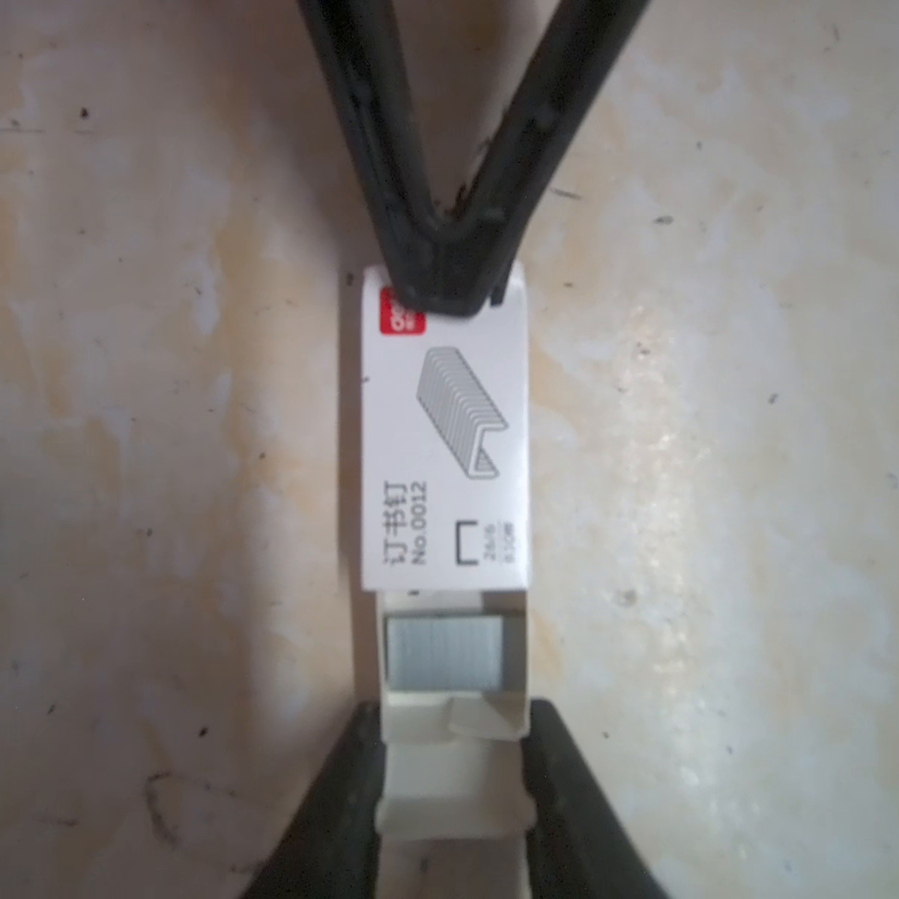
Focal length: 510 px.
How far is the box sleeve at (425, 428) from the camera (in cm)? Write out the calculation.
Actual size: about 2.9 cm
Edges: (362, 429), (528, 427)
Apparent size = sqrt((528 - 362)^2 + (429 - 427)^2) = 166 px
Depth = focal length * actual size / apparent size = 510 * 2.9 / 166 = 8.9 cm
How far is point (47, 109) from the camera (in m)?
0.110
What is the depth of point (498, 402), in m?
0.089
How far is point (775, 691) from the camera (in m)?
0.101
